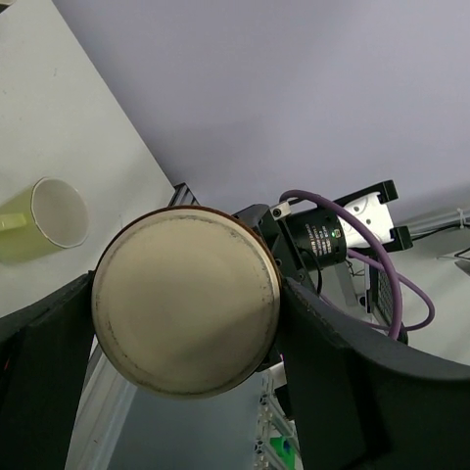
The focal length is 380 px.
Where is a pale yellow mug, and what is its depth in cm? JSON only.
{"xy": [43, 220], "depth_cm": 40.4}
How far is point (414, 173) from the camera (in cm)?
80.9
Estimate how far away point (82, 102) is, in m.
0.691
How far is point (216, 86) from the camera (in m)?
0.777
